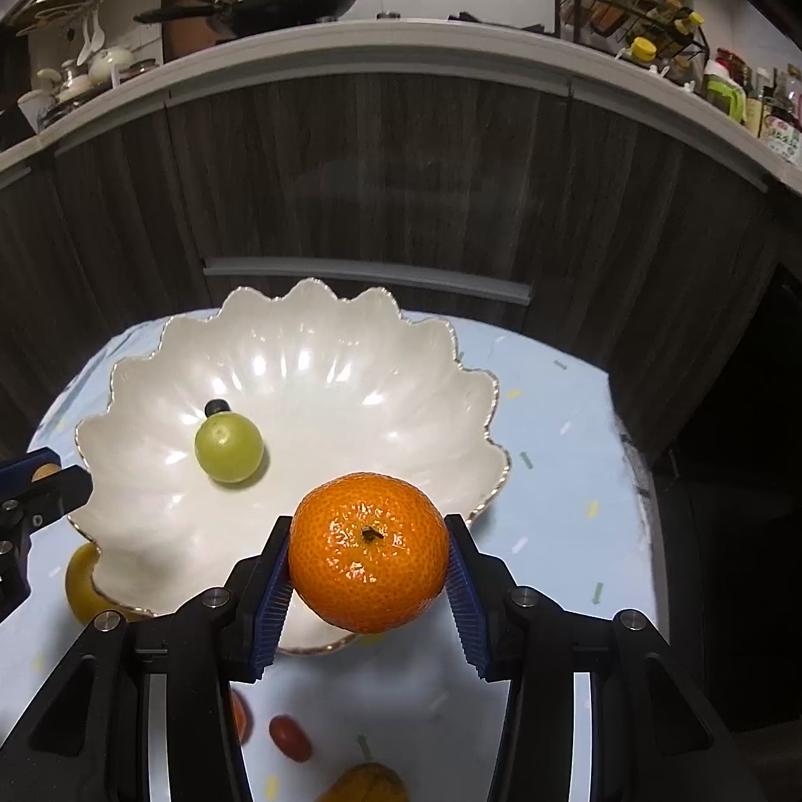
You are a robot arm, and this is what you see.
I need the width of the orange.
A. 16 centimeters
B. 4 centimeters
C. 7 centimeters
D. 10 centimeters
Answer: B
